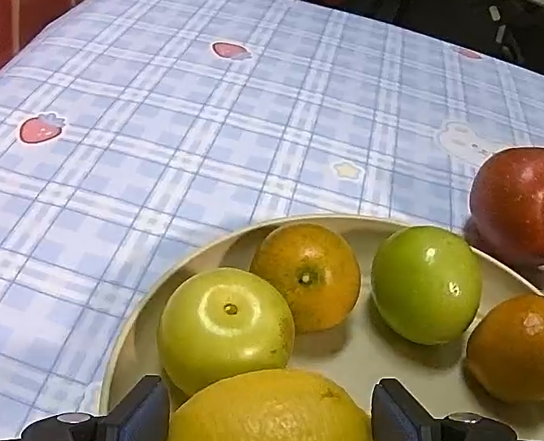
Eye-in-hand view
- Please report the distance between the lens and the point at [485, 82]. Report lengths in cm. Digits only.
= 47.4
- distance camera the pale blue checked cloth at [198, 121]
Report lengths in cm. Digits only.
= 35.3
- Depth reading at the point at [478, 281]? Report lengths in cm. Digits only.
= 23.6
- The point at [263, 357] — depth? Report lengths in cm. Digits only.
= 18.7
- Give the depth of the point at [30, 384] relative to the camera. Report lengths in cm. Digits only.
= 21.1
